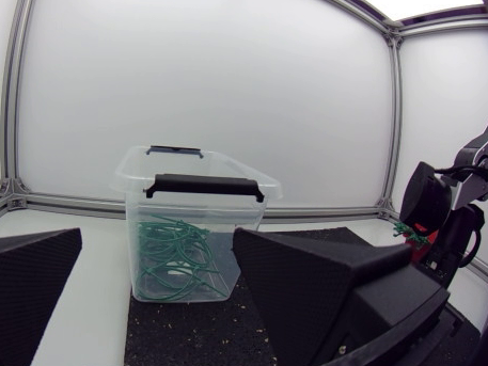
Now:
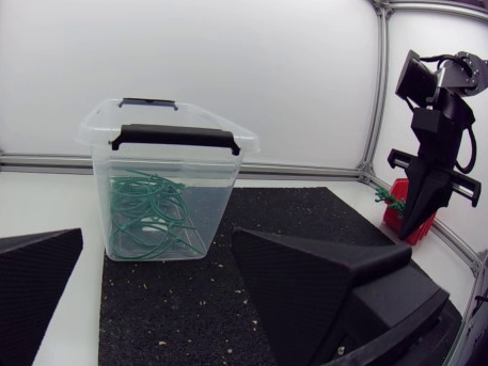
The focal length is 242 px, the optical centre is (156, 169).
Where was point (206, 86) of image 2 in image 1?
[229, 134]
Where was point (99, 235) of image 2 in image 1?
[127, 276]
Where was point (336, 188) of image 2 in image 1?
[356, 227]
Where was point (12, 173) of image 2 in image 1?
[38, 211]
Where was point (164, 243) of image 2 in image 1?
[189, 286]
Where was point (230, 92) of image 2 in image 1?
[252, 138]
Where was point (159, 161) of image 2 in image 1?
[189, 209]
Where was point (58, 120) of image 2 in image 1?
[85, 163]
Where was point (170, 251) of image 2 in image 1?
[194, 293]
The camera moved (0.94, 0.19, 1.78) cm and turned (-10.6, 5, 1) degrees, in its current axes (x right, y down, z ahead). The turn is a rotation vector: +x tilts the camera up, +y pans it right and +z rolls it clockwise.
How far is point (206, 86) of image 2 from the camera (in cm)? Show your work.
In image 1: (229, 134)
Lens distortion: small
Without the rotation = (229, 134) rotated by (10.6, -5, -1) degrees = (208, 87)
Parallax in x = 208 - 206 = 2 px, too small to triangulate
Estimated depth ≈ 58.4 cm
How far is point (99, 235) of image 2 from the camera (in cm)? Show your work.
In image 1: (127, 276)
Lens distortion: too large to triangulate
Estimated depth ≈ 36.6 cm
